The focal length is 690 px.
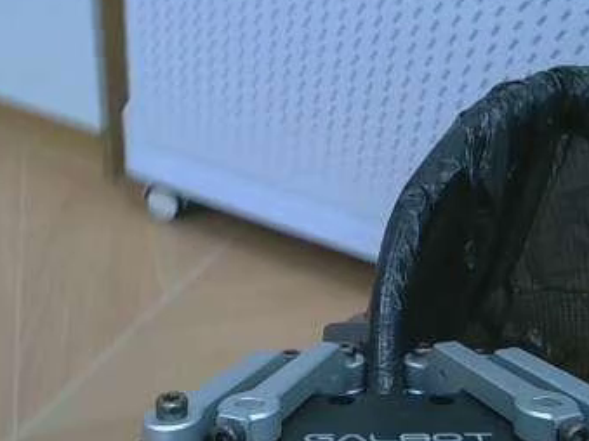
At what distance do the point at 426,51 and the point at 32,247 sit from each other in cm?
49.4

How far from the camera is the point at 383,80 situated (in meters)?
0.61

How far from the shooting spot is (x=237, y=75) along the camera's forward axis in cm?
68.8

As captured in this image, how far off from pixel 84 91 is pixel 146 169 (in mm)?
125

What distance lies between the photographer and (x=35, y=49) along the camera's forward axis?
2.754 feet

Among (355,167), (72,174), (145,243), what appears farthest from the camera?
(72,174)

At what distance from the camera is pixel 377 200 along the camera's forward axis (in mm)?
681

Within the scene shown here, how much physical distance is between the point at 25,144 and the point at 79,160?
9.3 cm

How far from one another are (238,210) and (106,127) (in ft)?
0.70

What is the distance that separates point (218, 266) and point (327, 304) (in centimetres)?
13.5

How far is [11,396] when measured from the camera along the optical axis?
2.045 feet

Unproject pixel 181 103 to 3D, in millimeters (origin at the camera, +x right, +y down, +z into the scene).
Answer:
(-121, -127, 742)

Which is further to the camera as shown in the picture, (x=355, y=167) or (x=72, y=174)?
(x=72, y=174)

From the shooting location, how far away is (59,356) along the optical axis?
0.66 metres

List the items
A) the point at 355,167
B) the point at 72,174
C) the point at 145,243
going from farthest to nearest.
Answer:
the point at 72,174
the point at 145,243
the point at 355,167

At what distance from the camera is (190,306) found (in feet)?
2.39

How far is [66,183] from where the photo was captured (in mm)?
907

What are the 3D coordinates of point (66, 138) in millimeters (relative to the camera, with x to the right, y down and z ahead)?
(-319, -117, 983)

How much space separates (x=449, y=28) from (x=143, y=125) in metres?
0.38

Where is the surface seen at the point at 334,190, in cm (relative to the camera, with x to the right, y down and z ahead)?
(4.1, -3.1, 70.0)

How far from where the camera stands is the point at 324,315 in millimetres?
733
